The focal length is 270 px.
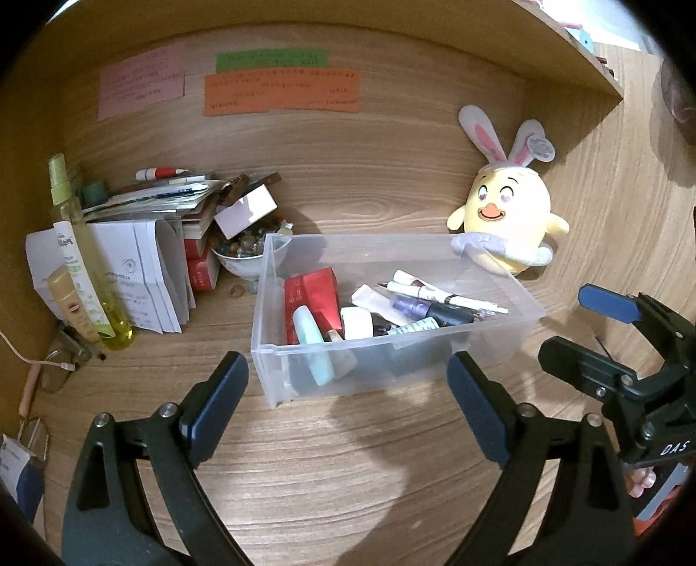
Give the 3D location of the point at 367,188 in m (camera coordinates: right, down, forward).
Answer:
(0.031, -0.142, 0.391)

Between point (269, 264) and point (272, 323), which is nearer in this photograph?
point (272, 323)

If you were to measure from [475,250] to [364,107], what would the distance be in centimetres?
24.8

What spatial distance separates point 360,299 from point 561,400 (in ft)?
0.871

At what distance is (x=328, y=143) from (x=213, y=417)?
35.6cm

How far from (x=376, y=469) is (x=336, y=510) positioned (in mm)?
44

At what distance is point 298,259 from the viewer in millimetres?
302

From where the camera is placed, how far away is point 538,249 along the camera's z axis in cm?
31.0

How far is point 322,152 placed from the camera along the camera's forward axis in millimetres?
343

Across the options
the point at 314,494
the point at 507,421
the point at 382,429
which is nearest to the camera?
the point at 507,421

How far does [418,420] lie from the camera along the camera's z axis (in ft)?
0.651

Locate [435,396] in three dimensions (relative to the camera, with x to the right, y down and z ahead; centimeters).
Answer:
(8.0, 10.5, 21.8)

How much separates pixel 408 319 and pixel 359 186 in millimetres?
220

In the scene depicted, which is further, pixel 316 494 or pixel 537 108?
pixel 537 108

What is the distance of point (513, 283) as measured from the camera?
0.248 meters

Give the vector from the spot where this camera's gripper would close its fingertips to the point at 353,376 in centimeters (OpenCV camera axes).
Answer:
(0.5, 3.8, 6.5)

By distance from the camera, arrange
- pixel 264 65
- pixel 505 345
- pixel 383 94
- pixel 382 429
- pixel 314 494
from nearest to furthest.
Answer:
pixel 314 494
pixel 382 429
pixel 505 345
pixel 264 65
pixel 383 94

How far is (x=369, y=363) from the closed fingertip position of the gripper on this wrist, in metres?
0.064

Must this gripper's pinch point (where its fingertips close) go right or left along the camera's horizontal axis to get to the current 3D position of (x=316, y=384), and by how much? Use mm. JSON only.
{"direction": "left", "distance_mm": 23}

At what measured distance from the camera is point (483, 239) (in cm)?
33.4

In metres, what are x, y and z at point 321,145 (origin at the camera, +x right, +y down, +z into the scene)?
(-0.037, -0.189, 0.337)

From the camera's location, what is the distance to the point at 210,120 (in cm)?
27.3

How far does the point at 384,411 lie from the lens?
0.206 meters

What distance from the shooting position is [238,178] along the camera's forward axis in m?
0.298

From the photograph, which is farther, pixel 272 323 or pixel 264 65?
pixel 264 65

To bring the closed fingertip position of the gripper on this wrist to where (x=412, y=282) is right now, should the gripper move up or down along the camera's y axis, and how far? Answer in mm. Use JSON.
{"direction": "up", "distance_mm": 34}
